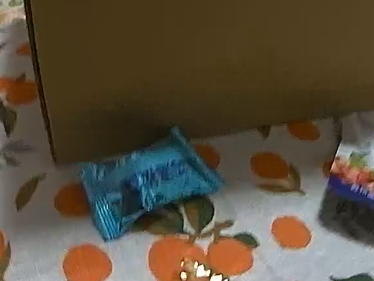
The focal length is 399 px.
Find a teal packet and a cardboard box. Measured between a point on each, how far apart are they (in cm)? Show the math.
Teal packet: at (148, 182), depth ≈ 16.9 cm
Cardboard box: at (247, 17), depth ≈ 16.3 cm
Gap across the image ≈ 8.5 cm
Depth gap = 16.9 - 16.3 = 0.6 cm
Straight-line distance = √(gap across the image² + depth gap²) = √(8.5² + 0.6²) = 8.5 cm
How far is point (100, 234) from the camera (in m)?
0.169
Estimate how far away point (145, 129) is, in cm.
19.5
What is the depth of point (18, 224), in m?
0.167
